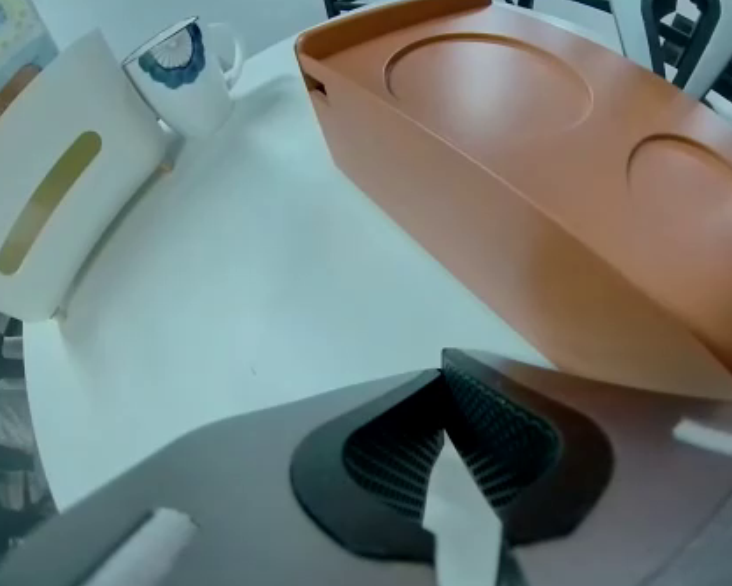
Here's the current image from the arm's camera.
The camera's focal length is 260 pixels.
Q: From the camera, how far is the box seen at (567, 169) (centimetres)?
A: It's 5.6 cm away.
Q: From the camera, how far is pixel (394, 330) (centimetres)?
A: It's 12.4 cm away.
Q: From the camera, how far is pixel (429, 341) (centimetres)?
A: It's 11.9 cm away.
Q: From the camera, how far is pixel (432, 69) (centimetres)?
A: It's 7.8 cm away.
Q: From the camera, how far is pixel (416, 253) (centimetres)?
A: It's 13.2 cm away.
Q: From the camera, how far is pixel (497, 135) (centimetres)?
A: It's 6.3 cm away.
